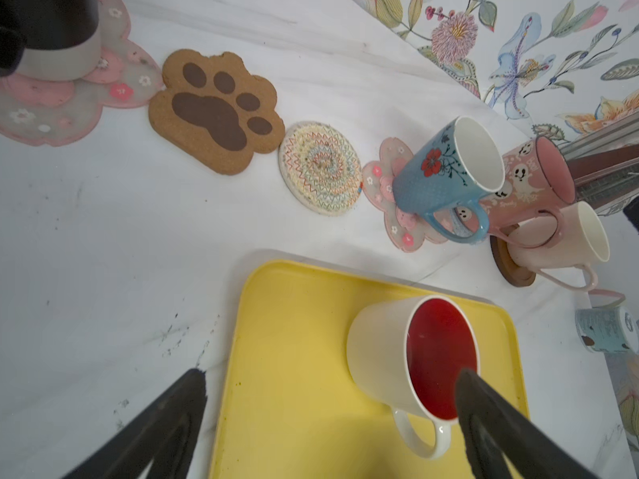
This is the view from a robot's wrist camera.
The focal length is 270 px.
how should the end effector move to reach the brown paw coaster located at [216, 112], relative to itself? Left 10.4 cm; up 6.9 cm; forward 21.3 cm.
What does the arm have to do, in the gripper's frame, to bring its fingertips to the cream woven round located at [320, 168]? Left 0.8 cm; up 1.5 cm; forward 23.1 cm.
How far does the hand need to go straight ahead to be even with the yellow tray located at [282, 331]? 10.9 cm.
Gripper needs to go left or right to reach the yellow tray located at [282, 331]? Left.
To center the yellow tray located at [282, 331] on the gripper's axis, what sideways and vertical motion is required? Left 3.8 cm; down 8.5 cm.
